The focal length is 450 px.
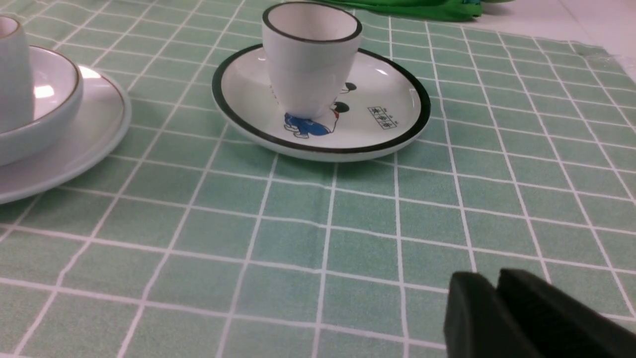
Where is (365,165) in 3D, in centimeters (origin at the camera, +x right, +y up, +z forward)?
(3.2, 1.7, 36.9)

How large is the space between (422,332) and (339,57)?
20.6 centimetres

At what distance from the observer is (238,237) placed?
0.30 metres

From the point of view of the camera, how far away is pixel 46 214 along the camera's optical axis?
290mm

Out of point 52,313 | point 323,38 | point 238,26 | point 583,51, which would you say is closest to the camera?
point 52,313

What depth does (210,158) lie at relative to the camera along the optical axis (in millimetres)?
352

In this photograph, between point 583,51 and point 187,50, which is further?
point 583,51

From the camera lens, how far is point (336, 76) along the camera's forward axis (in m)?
0.36

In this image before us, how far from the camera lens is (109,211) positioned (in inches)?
11.79

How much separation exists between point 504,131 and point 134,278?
13.63 inches

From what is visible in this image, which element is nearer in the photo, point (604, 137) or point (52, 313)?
point (52, 313)

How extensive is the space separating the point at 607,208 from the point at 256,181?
28.3cm

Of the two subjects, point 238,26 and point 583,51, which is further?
point 583,51

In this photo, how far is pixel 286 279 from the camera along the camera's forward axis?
0.28 meters

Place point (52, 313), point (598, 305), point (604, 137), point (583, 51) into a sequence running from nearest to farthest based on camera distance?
point (52, 313) < point (598, 305) < point (604, 137) < point (583, 51)

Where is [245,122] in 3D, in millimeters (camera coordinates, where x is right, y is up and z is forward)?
(-64, 51, 355)

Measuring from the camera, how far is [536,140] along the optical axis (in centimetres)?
42.9

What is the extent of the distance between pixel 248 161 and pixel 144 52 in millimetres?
202

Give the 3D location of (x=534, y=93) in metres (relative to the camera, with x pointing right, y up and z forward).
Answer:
(0.228, 0.103, 0.498)

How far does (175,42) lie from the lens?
0.49 meters

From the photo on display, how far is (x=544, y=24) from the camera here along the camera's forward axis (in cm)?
66.0

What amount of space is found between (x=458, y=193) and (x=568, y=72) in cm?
30.3

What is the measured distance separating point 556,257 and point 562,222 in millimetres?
41
